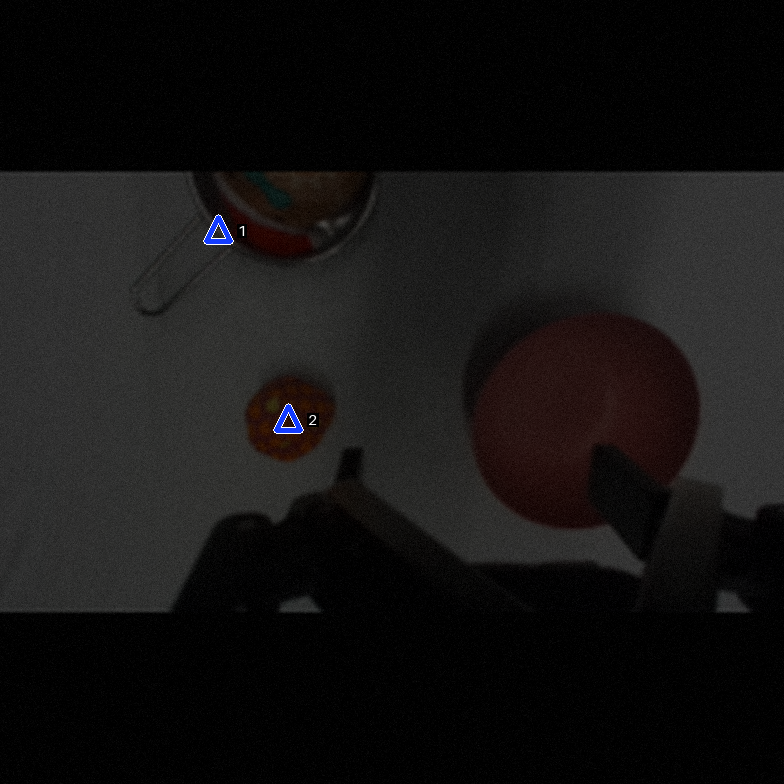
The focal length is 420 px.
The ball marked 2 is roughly 6cm across.
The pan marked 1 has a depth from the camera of 30cm.
